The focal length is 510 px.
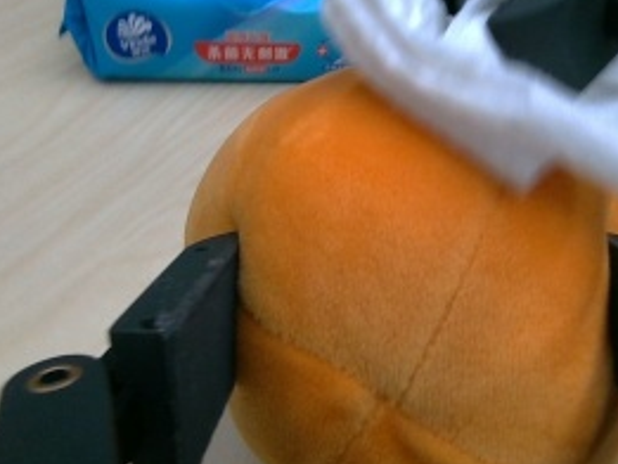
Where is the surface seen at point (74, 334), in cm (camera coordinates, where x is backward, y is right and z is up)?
(-20.0, -8.5, -3.8)

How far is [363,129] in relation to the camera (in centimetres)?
7.8

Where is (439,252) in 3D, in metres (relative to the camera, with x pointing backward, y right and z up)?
(-0.085, 0.022, -0.003)

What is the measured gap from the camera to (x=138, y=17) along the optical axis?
29.2 cm

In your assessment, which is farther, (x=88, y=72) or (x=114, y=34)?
(x=88, y=72)

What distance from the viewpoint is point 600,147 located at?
0.072 m

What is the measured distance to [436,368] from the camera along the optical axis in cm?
7.4

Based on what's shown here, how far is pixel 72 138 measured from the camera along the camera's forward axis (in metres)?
0.284

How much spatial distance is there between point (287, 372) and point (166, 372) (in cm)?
2.1

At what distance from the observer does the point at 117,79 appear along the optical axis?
1.057 ft

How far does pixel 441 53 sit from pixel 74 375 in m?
0.068

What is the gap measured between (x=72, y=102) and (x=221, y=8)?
101mm

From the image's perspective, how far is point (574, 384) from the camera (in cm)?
7.4

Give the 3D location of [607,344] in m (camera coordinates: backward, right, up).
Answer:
(-0.080, 0.049, -0.019)

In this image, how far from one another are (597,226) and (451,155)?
27 mm

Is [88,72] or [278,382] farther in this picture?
[88,72]

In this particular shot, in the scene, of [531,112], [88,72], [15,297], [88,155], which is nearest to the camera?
[531,112]

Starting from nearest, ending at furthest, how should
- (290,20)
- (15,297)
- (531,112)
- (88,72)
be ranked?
(531,112) < (15,297) < (290,20) < (88,72)

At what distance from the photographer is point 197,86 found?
32.4 cm

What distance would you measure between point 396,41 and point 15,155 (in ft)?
0.821

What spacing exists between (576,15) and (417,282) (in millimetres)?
48

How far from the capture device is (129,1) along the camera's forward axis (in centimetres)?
28.7

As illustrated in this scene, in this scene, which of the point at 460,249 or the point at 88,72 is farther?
the point at 88,72
